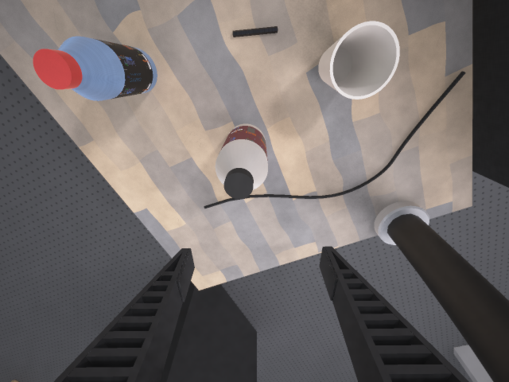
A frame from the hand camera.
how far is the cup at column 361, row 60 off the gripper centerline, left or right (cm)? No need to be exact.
13 centimeters to the right

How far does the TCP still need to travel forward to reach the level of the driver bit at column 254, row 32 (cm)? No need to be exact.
25 centimeters

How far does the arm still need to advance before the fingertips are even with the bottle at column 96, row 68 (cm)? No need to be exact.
15 centimeters

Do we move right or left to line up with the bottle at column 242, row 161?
Left

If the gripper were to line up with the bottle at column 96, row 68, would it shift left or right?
Left

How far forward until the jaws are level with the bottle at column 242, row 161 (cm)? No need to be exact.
13 centimeters

